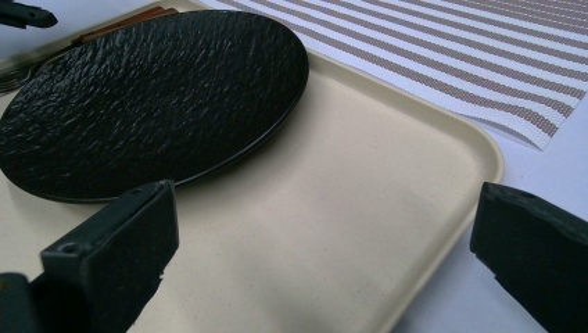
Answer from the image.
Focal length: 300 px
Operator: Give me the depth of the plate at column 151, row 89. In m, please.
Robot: Its depth is about 0.227 meters.
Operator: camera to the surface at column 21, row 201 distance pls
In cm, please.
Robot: 18.3 centimeters, roughly.
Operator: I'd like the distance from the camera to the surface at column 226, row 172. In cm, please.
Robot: 18.2 centimeters or so.
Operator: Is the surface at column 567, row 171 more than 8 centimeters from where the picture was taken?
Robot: Yes.
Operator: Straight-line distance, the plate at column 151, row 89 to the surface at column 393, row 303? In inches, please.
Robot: 8.4 inches or so.
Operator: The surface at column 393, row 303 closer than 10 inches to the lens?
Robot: Yes.
